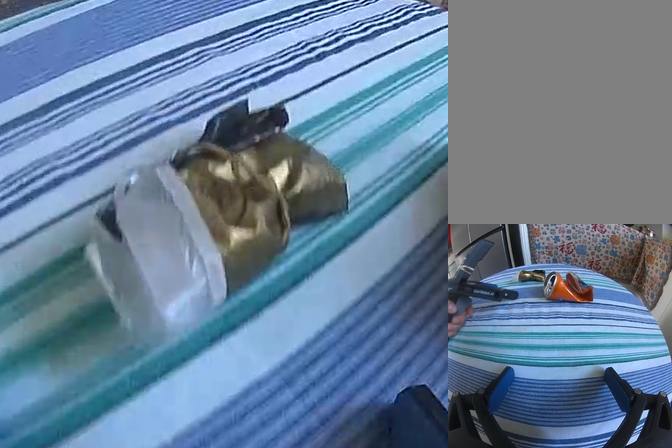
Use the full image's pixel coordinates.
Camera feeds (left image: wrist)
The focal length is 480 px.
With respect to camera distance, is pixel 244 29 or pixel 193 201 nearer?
pixel 193 201

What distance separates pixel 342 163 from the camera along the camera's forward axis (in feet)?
0.532

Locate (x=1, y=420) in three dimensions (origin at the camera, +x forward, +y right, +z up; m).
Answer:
(0.101, -0.054, -0.048)

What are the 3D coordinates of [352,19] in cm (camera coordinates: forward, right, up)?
(23.5, 7.1, 11.0)

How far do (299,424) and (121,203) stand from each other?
0.068 m

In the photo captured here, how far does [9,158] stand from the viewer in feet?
0.511

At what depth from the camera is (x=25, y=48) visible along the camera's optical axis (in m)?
0.203

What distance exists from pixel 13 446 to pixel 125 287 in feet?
0.159

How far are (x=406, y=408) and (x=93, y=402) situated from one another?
0.074m

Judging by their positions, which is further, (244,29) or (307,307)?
(244,29)

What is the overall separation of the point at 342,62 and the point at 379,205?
8.6 centimetres

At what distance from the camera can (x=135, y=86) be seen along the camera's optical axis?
18.4 centimetres

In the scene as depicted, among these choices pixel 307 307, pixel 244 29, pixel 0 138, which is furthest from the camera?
pixel 244 29

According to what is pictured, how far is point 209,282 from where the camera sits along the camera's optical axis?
9.9 centimetres

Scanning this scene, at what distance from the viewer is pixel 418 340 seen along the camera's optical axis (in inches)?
4.76

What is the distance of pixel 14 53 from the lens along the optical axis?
200 mm

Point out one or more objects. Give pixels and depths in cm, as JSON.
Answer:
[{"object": "crumpled gold wrapper", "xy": [216, 215], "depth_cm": 10.6}]

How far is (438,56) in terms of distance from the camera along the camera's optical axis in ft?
0.719
